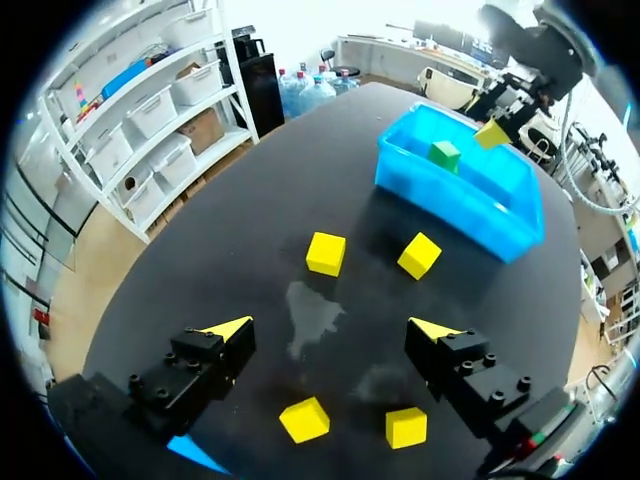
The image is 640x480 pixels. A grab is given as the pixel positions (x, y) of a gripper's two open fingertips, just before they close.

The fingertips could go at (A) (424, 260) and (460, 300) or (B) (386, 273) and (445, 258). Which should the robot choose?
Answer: B

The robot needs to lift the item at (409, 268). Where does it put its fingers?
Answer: [[398, 239], [435, 280]]

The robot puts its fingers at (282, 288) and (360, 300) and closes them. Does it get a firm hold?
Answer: No

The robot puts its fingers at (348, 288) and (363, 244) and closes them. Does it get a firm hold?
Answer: No

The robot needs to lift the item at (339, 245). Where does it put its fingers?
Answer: [[302, 252], [351, 264]]

